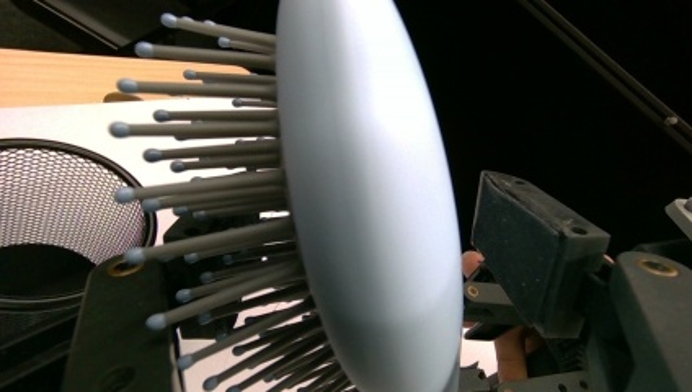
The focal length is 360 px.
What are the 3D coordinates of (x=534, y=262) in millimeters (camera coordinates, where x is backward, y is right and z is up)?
(-79, 42, -15)

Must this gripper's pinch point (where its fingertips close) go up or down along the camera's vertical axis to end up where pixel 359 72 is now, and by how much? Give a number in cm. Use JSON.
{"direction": "up", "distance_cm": 2.4}

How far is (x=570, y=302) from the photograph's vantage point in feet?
0.240

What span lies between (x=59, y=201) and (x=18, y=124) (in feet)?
0.450

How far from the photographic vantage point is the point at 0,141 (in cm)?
16.3

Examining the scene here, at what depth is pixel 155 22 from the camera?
89.0 cm

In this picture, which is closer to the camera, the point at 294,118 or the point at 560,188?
the point at 294,118

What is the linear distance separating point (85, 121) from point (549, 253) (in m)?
0.377

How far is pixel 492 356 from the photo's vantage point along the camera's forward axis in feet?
1.528

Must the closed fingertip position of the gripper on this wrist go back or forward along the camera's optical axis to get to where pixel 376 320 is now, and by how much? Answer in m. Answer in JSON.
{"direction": "back", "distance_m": 0.063}

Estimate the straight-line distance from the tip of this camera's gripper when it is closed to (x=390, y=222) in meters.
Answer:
0.066

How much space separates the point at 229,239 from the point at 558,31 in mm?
859

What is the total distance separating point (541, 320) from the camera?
0.267 ft

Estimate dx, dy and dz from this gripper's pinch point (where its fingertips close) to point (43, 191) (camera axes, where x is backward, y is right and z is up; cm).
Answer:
(-7.8, -17.5, 1.0)

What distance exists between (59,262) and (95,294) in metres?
0.220

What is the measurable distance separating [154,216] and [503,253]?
0.172 metres

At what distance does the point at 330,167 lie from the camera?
48 mm

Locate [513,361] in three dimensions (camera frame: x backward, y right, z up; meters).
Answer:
(-0.178, 0.085, -0.084)

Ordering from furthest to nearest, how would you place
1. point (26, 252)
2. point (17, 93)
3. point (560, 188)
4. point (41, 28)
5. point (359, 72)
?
point (41, 28) → point (560, 188) → point (17, 93) → point (26, 252) → point (359, 72)

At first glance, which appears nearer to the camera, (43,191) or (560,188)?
(43,191)

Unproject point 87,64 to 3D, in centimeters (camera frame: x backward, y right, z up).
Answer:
(-39.4, -29.0, 14.8)

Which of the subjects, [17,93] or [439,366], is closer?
[439,366]

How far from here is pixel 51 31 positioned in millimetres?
1245

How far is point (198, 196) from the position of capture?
0.200ft

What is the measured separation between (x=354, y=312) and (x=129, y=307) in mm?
41

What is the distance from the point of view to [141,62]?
45.0 centimetres

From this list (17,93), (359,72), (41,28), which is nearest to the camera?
(359,72)
